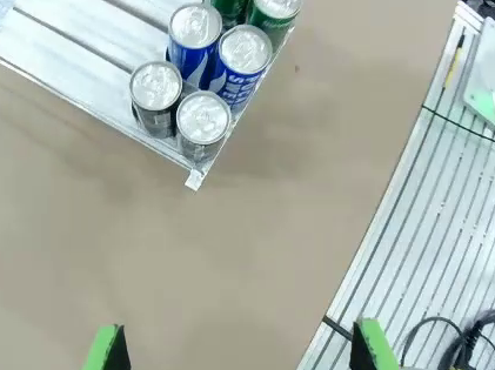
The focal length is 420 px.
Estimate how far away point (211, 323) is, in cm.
50.6
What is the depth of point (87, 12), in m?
0.51
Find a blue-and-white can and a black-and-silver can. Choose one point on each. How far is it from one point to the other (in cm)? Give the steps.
Blue-and-white can: pixel (245, 48), depth ≈ 39.1 cm
Black-and-silver can: pixel (203, 115), depth ≈ 39.8 cm
Offset in the image plane ≈ 7.6 cm
Depth offset = 39.8 - 39.1 = 0.7 cm
Total distance = √(offset in the image plane² + depth offset²) = √(7.6² + 0.7²) = 7.6 cm
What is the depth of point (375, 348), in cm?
12.0
